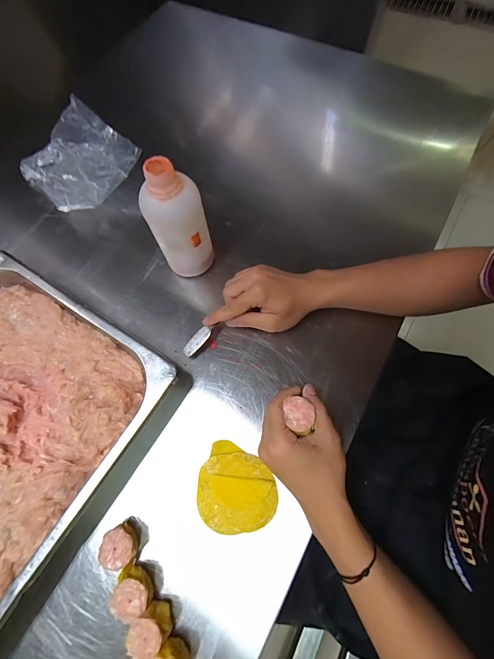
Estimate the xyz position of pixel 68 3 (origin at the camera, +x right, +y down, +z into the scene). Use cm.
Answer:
(-79.5, -145.6, 128.4)

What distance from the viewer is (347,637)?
0.419 meters

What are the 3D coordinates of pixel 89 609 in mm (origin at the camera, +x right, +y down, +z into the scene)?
(-171, 301, 352)

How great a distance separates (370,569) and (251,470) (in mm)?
146

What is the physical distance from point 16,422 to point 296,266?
2.151m

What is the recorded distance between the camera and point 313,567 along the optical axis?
16.27 inches

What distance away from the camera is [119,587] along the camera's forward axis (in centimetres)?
33.2

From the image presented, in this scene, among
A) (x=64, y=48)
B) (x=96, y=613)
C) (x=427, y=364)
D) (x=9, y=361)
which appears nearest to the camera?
(x=96, y=613)

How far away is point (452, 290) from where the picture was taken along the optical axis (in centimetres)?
39.4

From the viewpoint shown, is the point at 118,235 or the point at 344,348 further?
the point at 118,235

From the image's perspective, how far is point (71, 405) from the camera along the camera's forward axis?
1.202 feet

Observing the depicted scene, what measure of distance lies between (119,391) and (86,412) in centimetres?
4.1

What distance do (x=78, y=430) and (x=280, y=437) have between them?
22.6 cm

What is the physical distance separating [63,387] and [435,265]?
480mm

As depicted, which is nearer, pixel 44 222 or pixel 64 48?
pixel 44 222

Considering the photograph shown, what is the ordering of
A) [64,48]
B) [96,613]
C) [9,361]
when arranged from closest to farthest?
[96,613] → [9,361] → [64,48]

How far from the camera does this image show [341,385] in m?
0.427

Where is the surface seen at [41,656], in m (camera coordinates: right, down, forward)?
(-0.215, 0.340, 0.343)

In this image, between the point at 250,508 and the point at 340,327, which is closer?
the point at 250,508

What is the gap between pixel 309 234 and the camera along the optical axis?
85.66 inches

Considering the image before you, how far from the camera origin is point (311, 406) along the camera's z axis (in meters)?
0.348

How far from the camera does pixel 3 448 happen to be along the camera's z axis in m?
0.362

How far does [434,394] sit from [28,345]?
0.532 m
